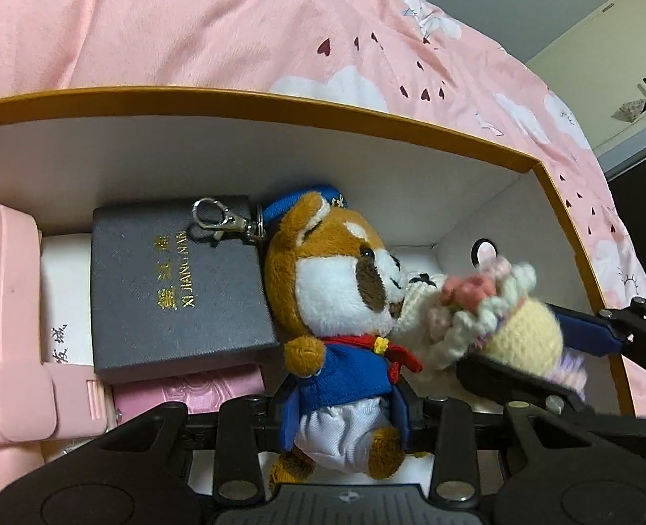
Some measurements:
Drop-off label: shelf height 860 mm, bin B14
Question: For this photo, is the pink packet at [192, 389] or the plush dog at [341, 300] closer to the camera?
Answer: plush dog

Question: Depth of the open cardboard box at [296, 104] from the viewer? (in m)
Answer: 0.128

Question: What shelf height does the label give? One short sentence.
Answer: The label gives a shelf height of 860 mm.

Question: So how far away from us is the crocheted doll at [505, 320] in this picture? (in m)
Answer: 0.137

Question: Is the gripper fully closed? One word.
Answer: No

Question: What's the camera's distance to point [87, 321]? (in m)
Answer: 0.141

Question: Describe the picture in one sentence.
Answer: A black gripper reaches around a brown and white plush animal in blue clothes, inside an open box that also holds a dark gift box, pink items and a crocheted toy, on a pink patterned cloth.

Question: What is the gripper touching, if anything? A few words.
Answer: A brown and white plush toy

